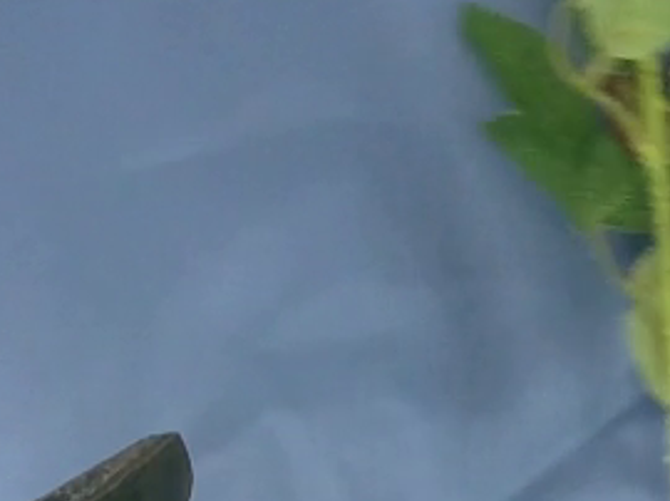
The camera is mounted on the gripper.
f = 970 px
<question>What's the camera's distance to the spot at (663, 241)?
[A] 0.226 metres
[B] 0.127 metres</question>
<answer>A</answer>
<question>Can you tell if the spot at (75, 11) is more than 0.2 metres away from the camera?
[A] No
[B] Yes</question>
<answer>B</answer>
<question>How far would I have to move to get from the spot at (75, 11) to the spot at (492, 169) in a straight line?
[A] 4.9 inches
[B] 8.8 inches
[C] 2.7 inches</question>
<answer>A</answer>
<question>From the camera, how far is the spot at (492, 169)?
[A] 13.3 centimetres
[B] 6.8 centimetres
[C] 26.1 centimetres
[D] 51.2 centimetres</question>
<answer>C</answer>
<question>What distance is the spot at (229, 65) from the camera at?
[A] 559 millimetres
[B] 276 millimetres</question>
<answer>B</answer>
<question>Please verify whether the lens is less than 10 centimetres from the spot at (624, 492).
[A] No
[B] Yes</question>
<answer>A</answer>
